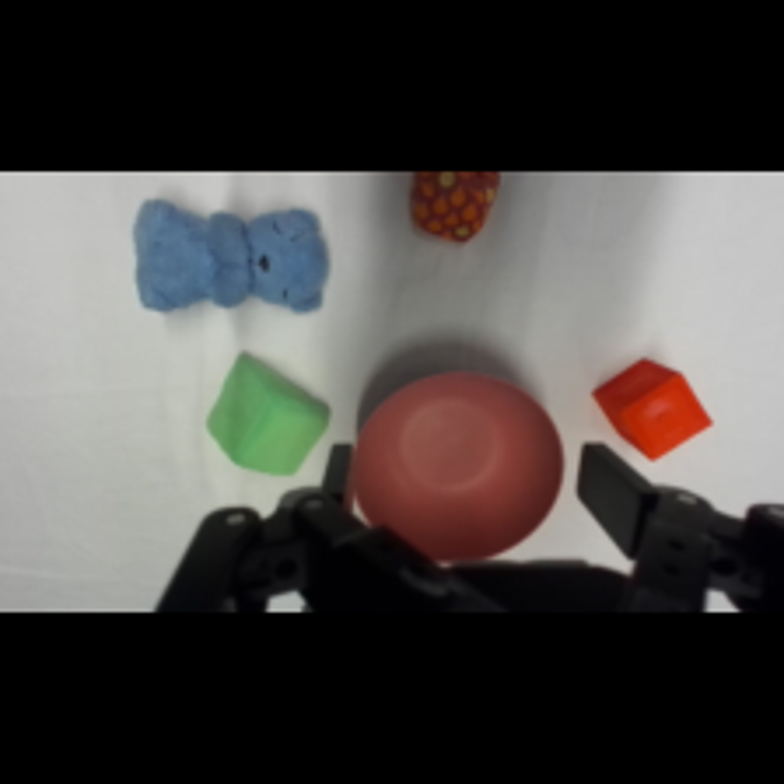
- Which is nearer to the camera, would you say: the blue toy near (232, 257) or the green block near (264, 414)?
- It looks like the blue toy is nearer.
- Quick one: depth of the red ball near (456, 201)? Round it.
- It's 30 cm away.
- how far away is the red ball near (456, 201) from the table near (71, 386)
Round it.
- The distance is about 38 cm.
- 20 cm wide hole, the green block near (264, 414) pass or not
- Yes.
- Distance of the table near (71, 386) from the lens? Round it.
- That's 40 cm.
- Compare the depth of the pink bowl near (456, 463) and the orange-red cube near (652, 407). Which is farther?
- the pink bowl
